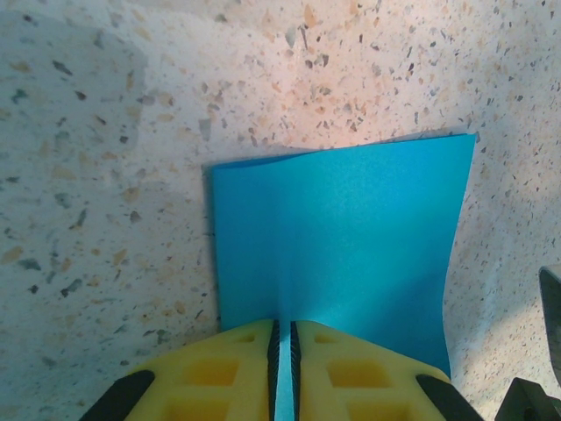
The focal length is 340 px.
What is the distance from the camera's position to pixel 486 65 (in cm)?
11.3

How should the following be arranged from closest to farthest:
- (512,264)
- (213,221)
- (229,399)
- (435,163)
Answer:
(229,399) → (213,221) → (435,163) → (512,264)

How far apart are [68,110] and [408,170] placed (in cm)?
8.8

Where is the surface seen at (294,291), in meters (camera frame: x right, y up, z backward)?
(0.004, -0.022, -0.093)

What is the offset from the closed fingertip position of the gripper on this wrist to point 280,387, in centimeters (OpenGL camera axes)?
(-0.1, -1.8, -0.7)

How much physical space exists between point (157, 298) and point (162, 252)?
1.1 cm

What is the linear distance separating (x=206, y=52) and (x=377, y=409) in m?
0.071

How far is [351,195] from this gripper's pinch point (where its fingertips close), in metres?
0.042

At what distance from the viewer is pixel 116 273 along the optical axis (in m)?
0.068

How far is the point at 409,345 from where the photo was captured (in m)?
0.133

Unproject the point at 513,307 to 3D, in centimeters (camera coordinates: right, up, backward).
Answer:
(12.5, -5.2, -18.2)

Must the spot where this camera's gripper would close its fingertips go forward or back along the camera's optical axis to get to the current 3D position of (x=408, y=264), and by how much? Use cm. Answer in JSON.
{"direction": "forward", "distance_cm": 2.4}

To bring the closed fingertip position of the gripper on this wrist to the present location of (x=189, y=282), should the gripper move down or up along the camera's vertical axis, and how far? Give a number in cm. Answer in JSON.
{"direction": "up", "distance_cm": 1.8}

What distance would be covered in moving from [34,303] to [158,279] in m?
0.022

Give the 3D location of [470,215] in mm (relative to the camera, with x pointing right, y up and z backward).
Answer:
(74, -2, -133)

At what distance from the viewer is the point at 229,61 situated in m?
0.069

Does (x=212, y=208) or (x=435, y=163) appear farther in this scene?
(x=435, y=163)

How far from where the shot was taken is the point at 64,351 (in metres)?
0.067

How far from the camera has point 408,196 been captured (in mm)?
107

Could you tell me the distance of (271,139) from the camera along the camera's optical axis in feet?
0.257

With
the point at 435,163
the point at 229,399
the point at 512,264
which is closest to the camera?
the point at 229,399

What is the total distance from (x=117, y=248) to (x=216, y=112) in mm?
34

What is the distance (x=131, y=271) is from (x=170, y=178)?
21mm

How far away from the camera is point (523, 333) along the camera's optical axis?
0.661 feet

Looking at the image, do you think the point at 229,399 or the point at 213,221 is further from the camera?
the point at 213,221

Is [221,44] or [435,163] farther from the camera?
[435,163]

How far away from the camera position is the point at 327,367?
0.066m
